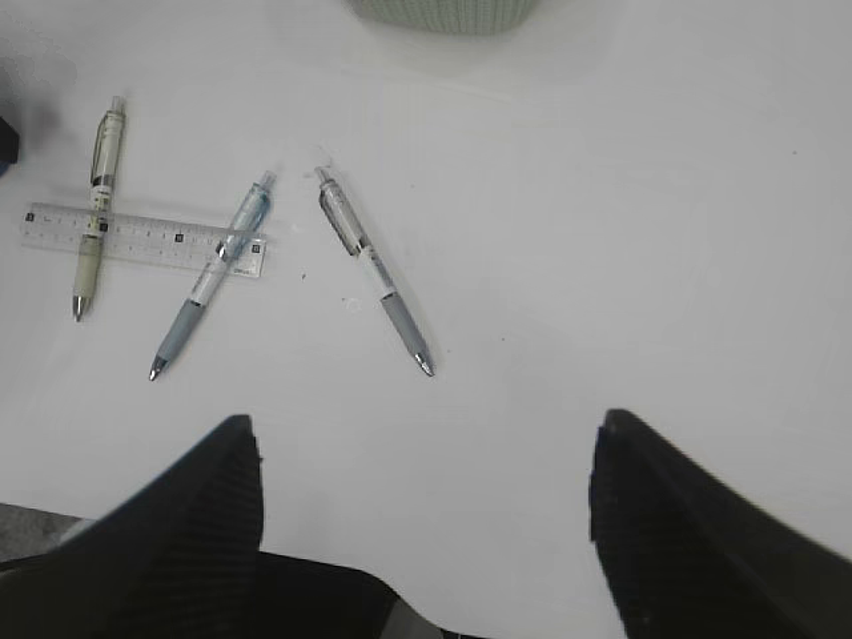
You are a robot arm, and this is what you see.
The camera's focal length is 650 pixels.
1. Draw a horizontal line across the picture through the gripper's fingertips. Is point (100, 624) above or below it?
below
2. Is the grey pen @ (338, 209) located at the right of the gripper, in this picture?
no
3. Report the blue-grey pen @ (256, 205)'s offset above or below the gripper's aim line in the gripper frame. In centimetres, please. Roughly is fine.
5cm down
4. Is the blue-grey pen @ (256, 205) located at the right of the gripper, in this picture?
no
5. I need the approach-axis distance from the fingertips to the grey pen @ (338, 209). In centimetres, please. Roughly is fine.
approx. 30cm
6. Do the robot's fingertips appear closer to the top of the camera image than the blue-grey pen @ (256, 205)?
no
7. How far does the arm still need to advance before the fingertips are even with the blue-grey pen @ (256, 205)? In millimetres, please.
approx. 305mm
